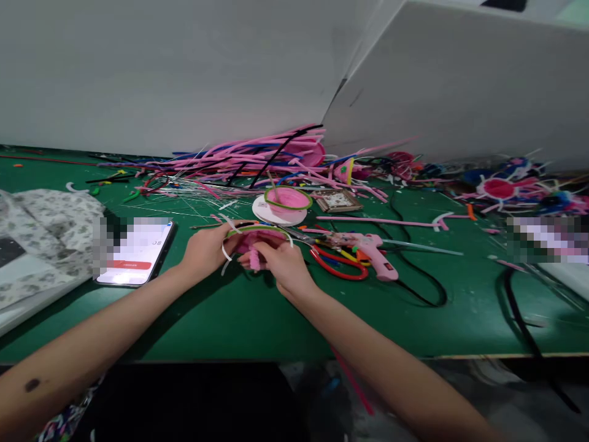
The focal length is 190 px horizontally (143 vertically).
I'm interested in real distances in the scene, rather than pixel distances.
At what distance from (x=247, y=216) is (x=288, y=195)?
11.6 cm

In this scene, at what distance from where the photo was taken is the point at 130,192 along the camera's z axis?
34.7 cm

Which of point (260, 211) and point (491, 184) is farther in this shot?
point (491, 184)

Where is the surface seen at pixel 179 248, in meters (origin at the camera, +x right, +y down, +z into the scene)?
(-0.196, 0.064, 0.292)

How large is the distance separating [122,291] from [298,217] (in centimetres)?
35.0

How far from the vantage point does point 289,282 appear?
0.241 meters

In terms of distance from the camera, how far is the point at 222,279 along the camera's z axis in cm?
27.6

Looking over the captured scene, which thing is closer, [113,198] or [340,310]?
[340,310]

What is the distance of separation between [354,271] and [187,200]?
378mm

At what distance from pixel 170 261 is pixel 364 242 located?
0.336 meters

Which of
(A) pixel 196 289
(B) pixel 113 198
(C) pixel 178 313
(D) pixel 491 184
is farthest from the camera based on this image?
(D) pixel 491 184

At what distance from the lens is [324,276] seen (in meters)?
0.345

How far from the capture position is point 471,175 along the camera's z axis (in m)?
0.805

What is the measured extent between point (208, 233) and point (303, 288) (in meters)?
0.154

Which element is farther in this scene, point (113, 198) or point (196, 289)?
point (113, 198)

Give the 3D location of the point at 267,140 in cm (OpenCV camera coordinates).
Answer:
(-7.3, -28.0, 50.2)

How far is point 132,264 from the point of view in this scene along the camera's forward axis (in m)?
0.235

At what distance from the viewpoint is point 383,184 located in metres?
0.677

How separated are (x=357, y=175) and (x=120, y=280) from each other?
0.685 metres

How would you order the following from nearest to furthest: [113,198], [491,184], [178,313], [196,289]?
[178,313] < [196,289] < [113,198] < [491,184]

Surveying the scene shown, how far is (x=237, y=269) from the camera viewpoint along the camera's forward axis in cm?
29.6

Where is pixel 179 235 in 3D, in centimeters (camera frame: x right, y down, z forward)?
(-20.9, 3.5, 31.2)

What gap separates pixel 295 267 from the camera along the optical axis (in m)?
0.255
